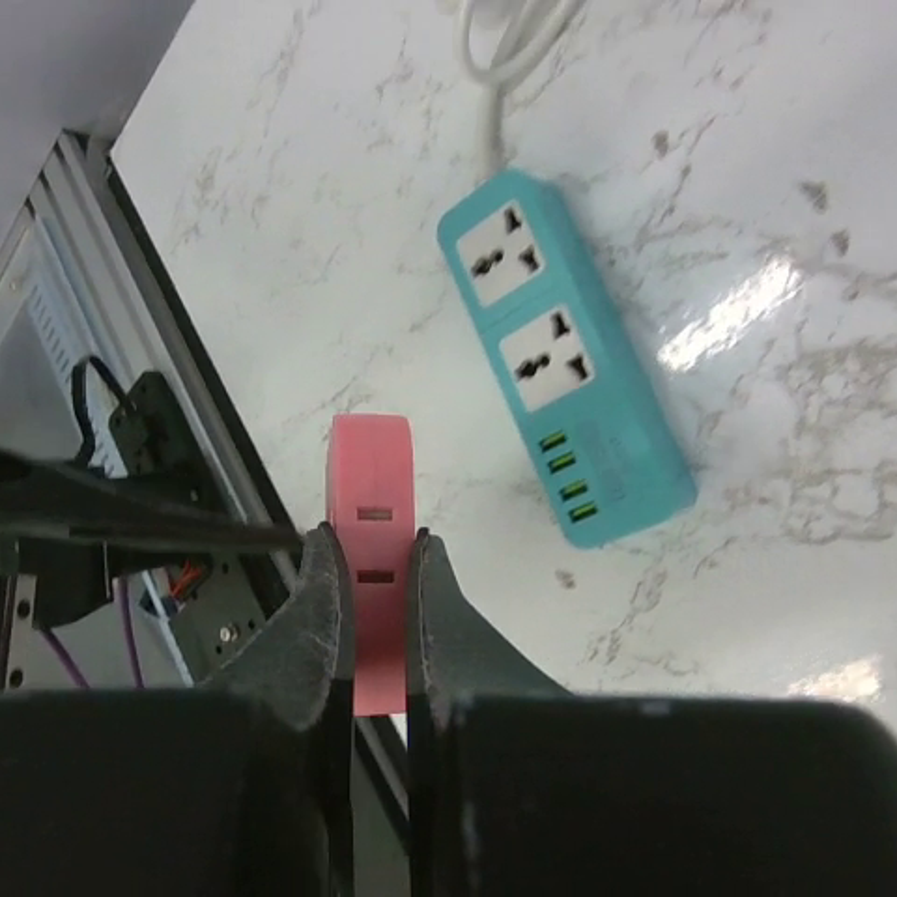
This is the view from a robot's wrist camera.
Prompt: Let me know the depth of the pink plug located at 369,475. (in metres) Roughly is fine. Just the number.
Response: 0.15

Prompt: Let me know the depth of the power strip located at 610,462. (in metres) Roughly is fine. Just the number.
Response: 0.29

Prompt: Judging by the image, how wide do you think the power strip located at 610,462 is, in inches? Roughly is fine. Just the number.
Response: 2

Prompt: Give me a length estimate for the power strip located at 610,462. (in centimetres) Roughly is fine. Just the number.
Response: 16

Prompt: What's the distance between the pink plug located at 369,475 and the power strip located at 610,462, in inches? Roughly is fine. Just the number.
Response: 6

